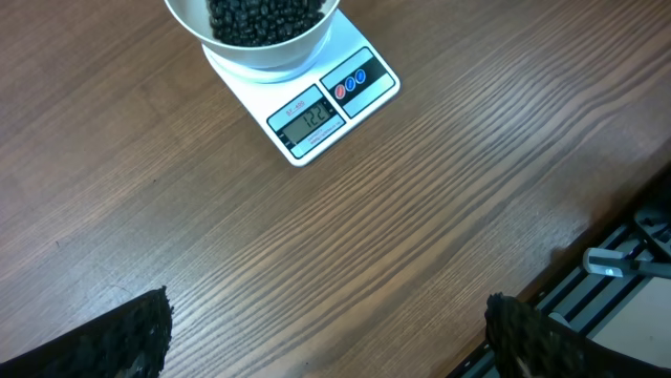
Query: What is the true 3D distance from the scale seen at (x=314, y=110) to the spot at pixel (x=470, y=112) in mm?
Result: Roughly 180 millimeters.
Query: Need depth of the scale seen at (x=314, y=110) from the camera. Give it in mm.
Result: Roughly 366 millimeters.
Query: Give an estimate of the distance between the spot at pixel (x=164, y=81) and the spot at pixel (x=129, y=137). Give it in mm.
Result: Roughly 74 millimeters.
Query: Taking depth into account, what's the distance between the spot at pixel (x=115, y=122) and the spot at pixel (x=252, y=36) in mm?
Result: Roughly 183 millimeters.
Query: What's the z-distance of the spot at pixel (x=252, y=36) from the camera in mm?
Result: Roughly 342 millimeters.
